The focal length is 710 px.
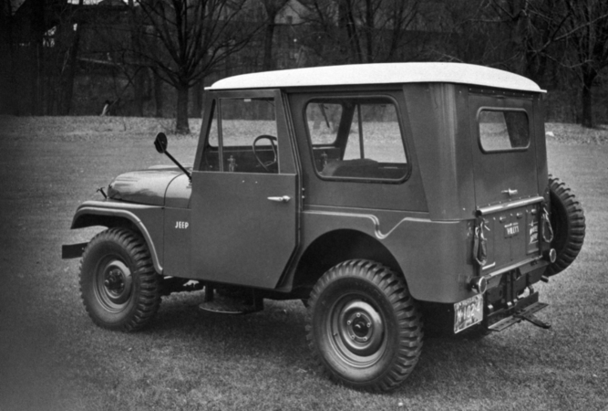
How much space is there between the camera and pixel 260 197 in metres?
4.65

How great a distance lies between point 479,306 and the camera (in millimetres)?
4332

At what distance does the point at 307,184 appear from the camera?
455cm

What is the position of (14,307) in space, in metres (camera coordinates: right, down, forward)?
(-0.94, 0.33, 2.32)

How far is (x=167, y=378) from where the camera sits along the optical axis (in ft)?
14.6

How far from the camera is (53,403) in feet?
12.0

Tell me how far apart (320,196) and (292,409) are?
1.30 m

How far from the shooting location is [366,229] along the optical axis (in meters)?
4.23

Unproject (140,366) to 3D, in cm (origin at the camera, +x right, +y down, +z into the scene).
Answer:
(-107, 105, 466)

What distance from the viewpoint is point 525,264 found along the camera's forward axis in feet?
15.9

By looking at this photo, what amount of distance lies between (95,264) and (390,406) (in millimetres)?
2720

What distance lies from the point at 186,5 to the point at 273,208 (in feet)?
71.6

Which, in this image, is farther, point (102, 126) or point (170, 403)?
point (102, 126)

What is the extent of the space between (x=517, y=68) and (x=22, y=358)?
57.5ft

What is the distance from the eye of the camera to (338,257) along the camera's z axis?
4707 millimetres

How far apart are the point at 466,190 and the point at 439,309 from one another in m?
0.82

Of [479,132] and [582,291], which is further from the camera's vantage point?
[582,291]

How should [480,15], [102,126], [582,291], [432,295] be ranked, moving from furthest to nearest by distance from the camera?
[102,126] → [480,15] → [582,291] → [432,295]

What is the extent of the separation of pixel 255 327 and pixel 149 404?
1744 millimetres

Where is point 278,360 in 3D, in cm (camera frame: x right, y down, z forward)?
(-18, 106, 489)

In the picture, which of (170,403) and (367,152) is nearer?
(170,403)

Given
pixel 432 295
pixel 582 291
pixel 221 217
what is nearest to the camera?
pixel 432 295

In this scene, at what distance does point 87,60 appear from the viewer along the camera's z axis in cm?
2819
